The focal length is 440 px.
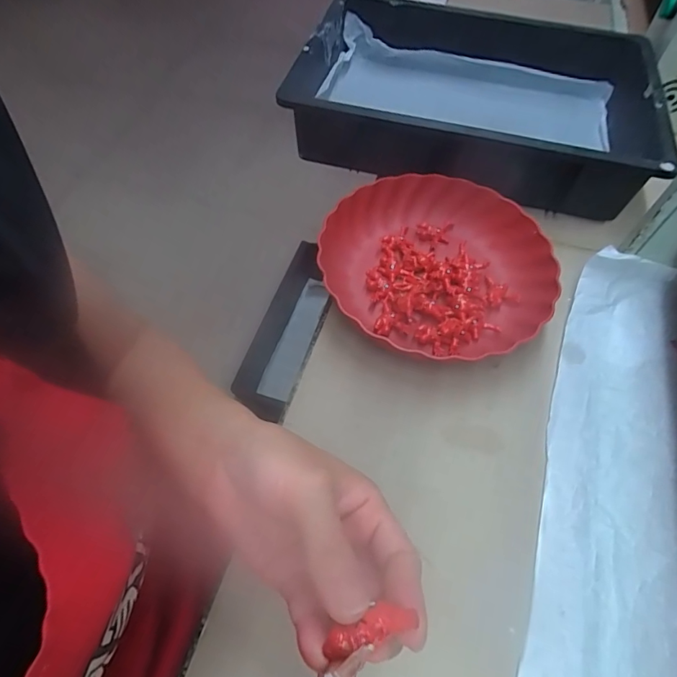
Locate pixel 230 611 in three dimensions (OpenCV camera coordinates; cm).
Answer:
(-4.8, 12.0, 19.4)

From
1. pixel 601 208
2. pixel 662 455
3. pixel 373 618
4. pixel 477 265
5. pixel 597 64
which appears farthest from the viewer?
pixel 597 64

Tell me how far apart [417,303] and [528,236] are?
154 mm

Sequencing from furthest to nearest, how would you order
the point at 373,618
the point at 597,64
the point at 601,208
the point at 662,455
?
the point at 597,64 → the point at 601,208 → the point at 662,455 → the point at 373,618

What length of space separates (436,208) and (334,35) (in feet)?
1.140

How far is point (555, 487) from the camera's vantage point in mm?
381

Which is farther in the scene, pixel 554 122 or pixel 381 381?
pixel 554 122

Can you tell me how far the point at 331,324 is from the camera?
0.461 meters

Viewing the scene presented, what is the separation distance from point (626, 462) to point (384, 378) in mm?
220

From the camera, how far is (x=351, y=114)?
514 mm

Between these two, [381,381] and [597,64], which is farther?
[597,64]

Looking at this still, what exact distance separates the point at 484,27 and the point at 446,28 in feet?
0.179

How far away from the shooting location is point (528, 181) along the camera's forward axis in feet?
1.723

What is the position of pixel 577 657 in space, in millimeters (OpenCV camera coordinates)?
(168, 224, 310)

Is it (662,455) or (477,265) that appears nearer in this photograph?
(662,455)

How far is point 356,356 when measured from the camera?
17.75 inches

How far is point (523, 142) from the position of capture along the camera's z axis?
493mm

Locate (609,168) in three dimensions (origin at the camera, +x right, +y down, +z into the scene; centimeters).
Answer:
(29.5, -18.5, 48.0)

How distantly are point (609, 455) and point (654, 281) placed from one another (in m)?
0.193

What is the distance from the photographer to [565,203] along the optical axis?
541 millimetres

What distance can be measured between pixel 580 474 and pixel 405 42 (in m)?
0.647

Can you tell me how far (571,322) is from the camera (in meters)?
0.459

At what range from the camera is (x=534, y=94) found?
695 millimetres
